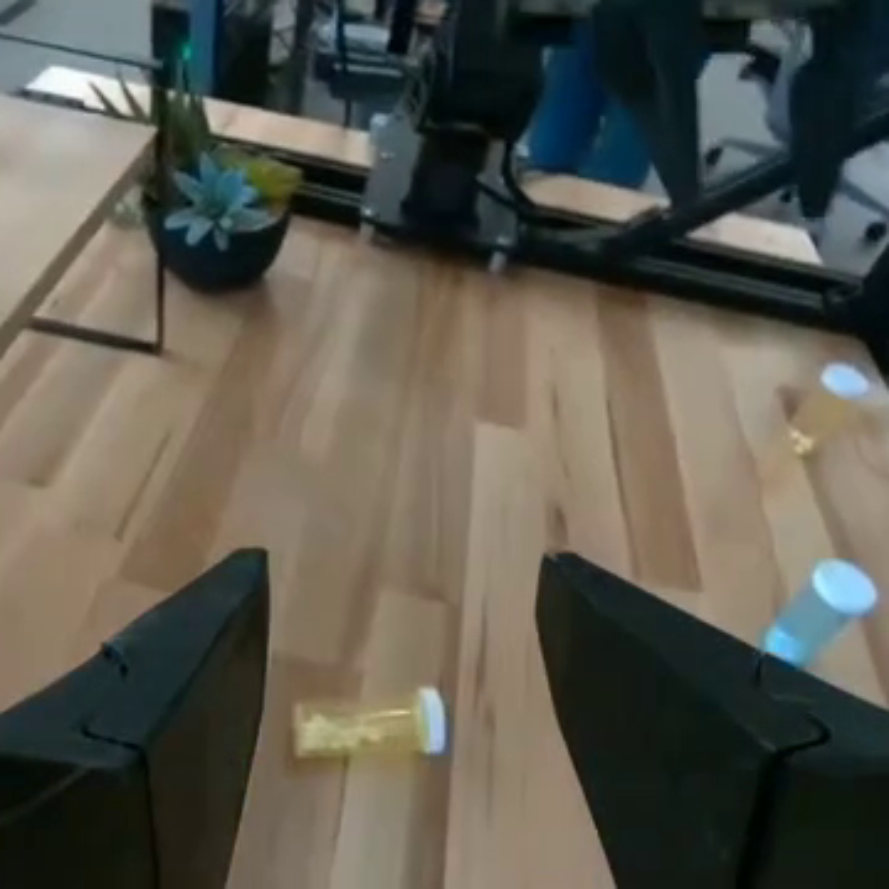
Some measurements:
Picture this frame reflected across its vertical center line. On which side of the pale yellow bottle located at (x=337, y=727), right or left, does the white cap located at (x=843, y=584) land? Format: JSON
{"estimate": "left"}
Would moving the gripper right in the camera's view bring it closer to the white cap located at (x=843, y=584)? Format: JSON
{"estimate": "yes"}
